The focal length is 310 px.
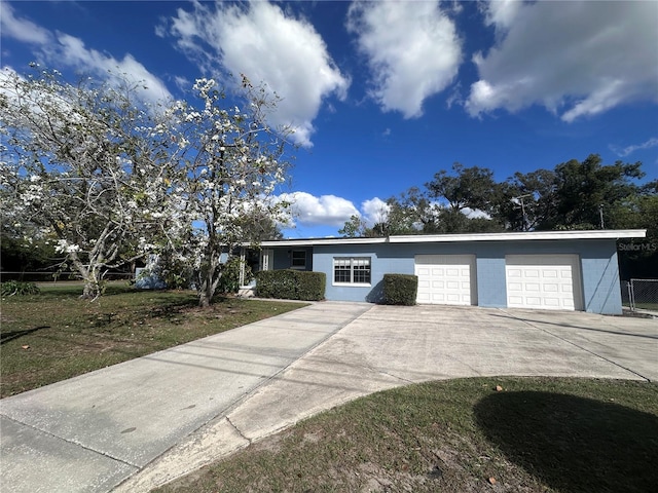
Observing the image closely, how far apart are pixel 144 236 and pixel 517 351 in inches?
342

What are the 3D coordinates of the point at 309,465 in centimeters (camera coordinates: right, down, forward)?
(-15, 168, 237)

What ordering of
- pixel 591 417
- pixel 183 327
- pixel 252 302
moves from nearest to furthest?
1. pixel 591 417
2. pixel 183 327
3. pixel 252 302

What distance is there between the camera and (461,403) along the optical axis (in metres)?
3.41

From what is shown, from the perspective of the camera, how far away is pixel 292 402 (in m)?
3.51

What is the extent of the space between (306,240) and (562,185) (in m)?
29.8

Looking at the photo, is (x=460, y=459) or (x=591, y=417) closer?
(x=460, y=459)

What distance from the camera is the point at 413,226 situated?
36312 mm

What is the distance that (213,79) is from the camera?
859 cm

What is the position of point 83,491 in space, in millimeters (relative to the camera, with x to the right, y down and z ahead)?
(-1702, 1702, 2156)

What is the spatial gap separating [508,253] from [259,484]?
1239cm

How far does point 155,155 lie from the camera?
892 cm

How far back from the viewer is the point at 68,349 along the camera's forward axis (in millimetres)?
5520

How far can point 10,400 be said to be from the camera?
361 centimetres

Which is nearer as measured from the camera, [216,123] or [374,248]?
[216,123]

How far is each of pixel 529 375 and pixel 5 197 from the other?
50.9ft

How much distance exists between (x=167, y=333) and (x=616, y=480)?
725cm

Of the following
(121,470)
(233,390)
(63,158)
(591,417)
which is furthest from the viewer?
(63,158)

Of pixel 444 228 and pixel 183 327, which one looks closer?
pixel 183 327

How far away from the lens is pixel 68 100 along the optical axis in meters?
9.32

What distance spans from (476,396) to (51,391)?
510 cm

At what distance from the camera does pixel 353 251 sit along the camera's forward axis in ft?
46.9

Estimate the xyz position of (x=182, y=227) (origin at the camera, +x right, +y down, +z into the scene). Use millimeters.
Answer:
(-3734, -485, 7918)
